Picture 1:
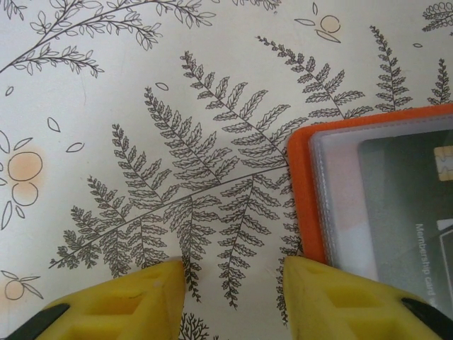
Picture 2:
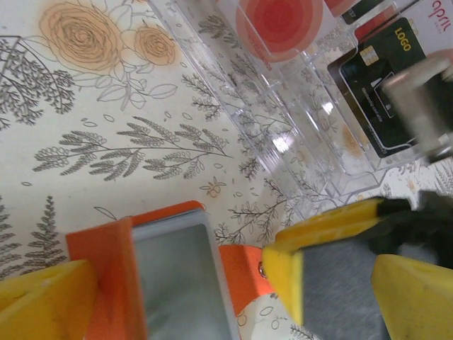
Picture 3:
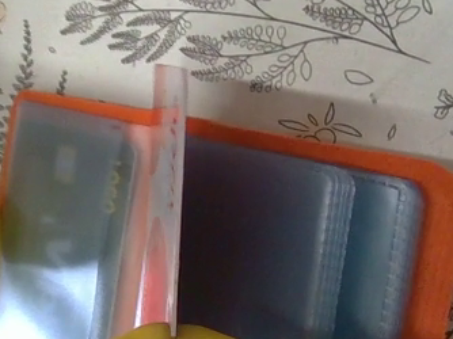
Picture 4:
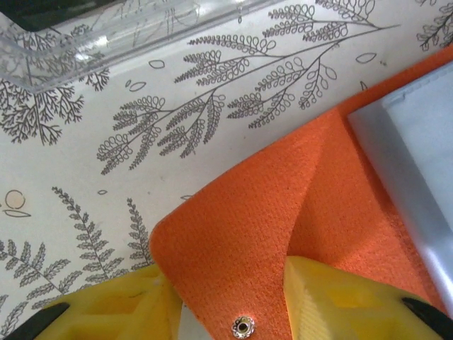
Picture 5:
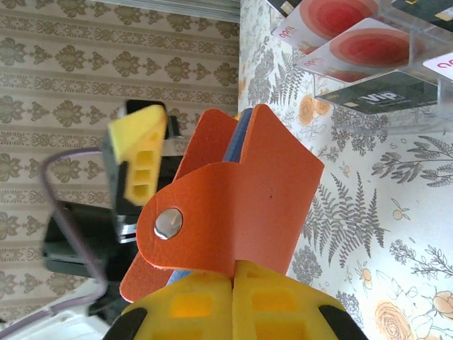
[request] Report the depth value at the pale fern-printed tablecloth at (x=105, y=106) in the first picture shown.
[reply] Approximately 10 centimeters.
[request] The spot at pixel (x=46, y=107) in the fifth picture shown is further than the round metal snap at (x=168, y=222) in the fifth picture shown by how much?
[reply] Roughly 60 centimeters farther from the camera.
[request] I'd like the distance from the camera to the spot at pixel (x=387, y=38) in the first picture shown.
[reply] 10 centimeters or so.
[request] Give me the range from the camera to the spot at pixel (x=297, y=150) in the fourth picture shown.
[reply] Looks like 9 centimeters.
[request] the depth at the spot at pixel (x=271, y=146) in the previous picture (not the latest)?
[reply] 9 centimeters or so.
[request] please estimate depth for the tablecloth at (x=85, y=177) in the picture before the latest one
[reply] Estimated at 10 centimeters.
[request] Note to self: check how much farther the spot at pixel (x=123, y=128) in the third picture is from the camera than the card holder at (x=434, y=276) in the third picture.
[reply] Roughly 4 centimeters.
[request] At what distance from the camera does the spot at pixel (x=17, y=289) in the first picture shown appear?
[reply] The depth is 10 centimeters.
